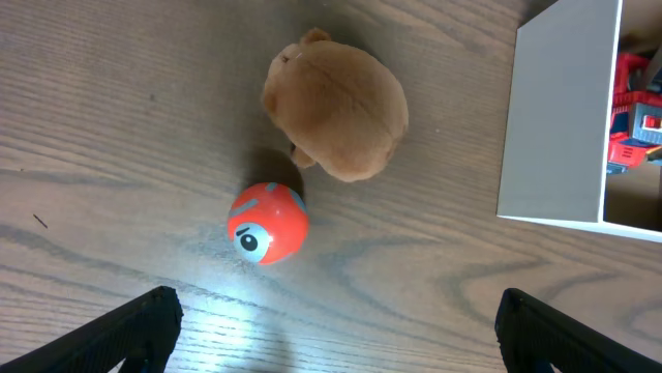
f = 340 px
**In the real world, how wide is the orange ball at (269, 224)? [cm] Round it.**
My estimate is 6 cm.

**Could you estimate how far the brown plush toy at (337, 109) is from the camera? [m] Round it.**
Close to 0.21 m.

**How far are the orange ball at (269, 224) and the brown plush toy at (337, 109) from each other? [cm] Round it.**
Approximately 9 cm.

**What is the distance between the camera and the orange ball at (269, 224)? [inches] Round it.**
It's about 9 in away.

